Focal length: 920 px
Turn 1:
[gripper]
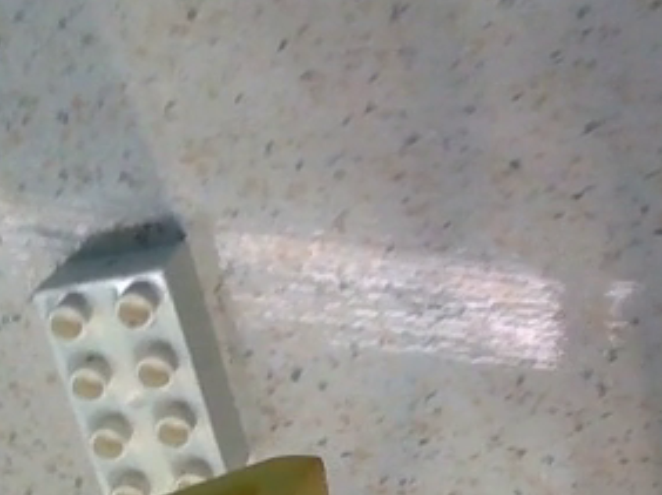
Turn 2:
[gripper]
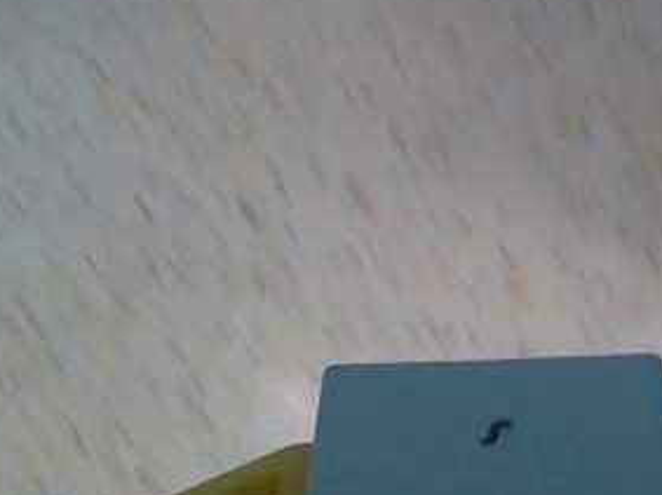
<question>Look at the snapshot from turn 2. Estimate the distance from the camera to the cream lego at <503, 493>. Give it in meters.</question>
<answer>about 0.073 m</answer>
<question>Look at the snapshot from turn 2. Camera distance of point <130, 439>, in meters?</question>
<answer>about 0.246 m</answer>
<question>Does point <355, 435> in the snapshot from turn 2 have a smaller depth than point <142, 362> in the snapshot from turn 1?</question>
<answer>yes</answer>
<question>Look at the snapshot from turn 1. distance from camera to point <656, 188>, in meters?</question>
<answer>about 0.219 m</answer>
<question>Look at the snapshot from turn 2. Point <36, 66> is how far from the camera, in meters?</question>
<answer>about 0.242 m</answer>
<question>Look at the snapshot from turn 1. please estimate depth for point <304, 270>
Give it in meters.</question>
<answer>about 0.239 m</answer>
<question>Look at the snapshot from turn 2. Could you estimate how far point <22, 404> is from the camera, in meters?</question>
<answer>about 0.258 m</answer>
